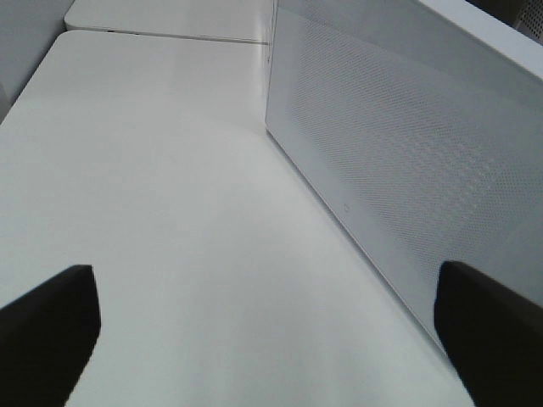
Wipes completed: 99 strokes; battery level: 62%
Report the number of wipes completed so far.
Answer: 99 strokes have been completed so far.
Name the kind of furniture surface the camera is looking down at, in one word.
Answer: Table
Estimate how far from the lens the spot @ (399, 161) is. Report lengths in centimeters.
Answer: 34.2 cm.
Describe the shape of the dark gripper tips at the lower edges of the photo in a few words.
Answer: Rounded, tapering fingers
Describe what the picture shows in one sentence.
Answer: A robot gripper's two black fingers are over an empty white tabletop, with a grey perforated panel standing along the right side.
